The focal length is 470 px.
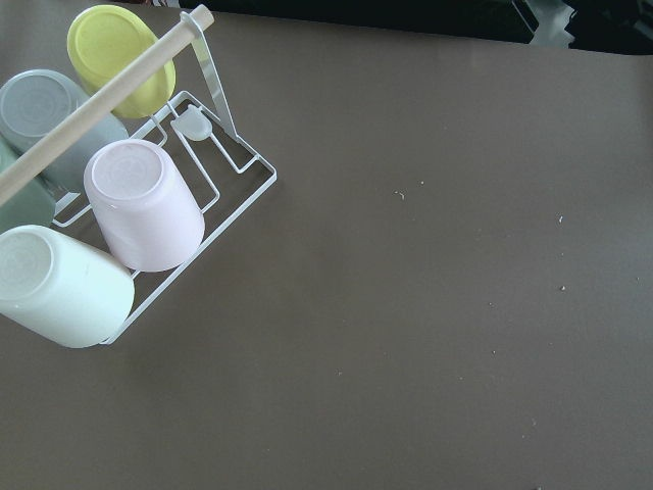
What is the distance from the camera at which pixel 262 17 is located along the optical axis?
1.717 feet

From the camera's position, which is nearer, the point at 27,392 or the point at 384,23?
the point at 27,392

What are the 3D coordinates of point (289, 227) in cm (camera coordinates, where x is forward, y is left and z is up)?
(47.1, 3.7, 2.0)

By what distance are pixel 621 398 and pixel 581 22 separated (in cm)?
46.1

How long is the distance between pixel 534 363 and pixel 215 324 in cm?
30.6

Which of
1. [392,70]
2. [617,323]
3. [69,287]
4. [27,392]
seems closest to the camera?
[69,287]

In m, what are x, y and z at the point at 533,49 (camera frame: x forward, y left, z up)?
(0.532, -0.232, 0.223)

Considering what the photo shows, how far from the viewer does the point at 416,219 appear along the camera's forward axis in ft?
1.58

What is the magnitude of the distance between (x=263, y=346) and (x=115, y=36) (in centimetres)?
28.0

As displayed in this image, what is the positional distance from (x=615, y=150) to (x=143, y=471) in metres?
0.57

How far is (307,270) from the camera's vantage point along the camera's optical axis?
0.46m

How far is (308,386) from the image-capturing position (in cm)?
43.8

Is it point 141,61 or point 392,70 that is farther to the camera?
point 392,70

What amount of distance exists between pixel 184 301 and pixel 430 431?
0.847 ft

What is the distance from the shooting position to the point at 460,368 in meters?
0.45

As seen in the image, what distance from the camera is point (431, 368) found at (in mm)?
448

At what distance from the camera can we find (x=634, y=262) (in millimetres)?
483

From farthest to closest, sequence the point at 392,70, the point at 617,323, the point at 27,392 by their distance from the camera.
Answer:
1. the point at 392,70
2. the point at 617,323
3. the point at 27,392

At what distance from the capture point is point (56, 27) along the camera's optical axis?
503 millimetres

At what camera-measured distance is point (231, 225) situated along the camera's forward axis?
1.538 ft

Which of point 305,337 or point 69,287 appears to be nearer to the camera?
point 69,287

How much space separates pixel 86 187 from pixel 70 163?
5.5cm

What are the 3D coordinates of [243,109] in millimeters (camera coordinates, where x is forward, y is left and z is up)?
(497, 88, 144)
